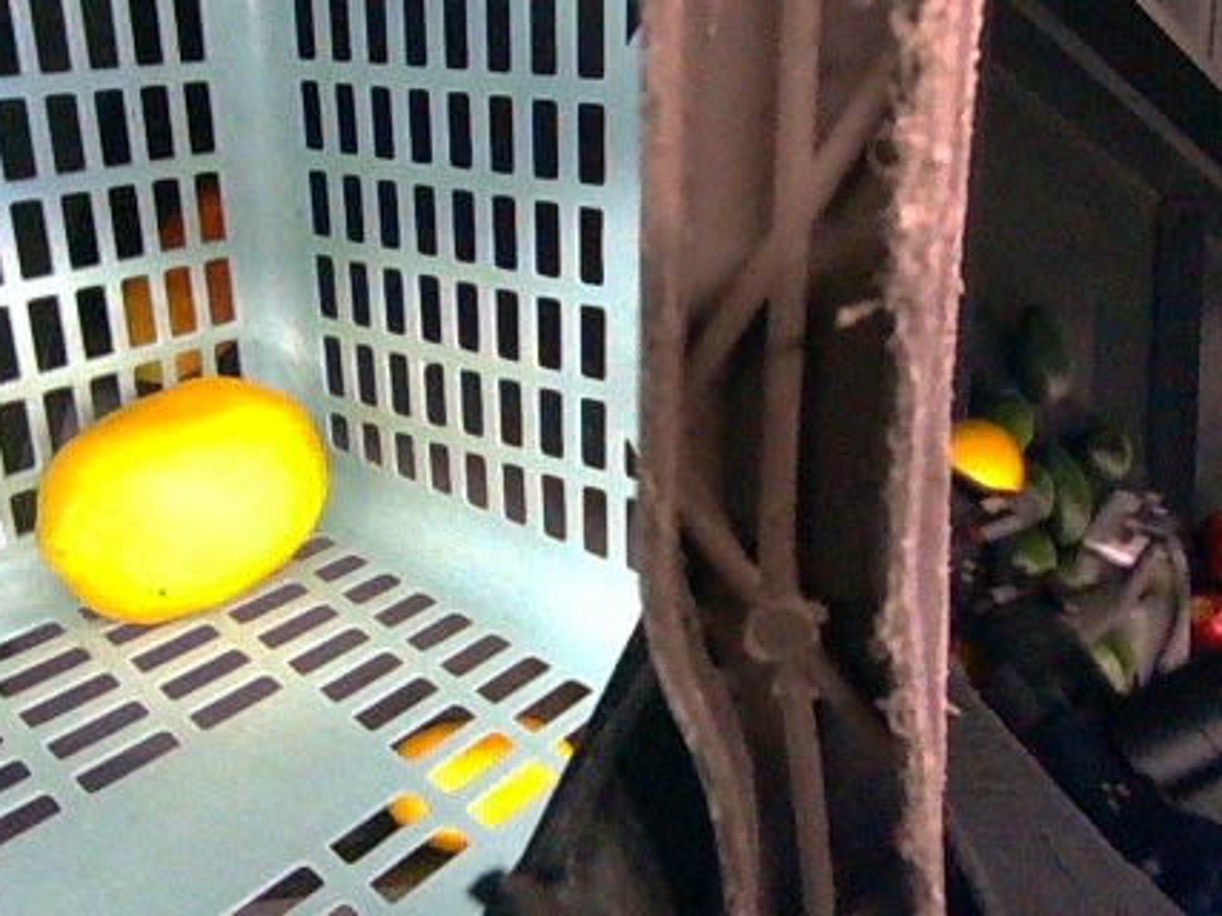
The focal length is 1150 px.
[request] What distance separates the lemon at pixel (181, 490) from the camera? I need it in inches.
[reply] 12.0 in.
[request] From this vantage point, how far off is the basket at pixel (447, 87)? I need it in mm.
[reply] 298 mm.
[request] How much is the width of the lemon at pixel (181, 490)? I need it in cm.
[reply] 7.8 cm.
